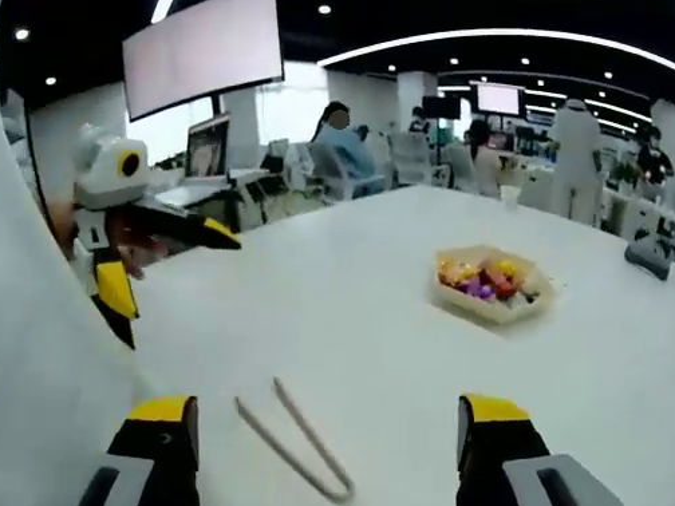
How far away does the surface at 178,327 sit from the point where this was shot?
36.0 centimeters.

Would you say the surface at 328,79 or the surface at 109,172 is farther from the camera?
The surface at 328,79.

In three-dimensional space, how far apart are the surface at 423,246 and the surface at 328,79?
597.0 centimeters.

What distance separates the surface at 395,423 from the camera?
21.9 centimeters.

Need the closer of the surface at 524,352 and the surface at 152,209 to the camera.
The surface at 152,209.

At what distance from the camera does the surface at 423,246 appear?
58.1 centimeters.

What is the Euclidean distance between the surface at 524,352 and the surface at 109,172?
48.3 centimeters.

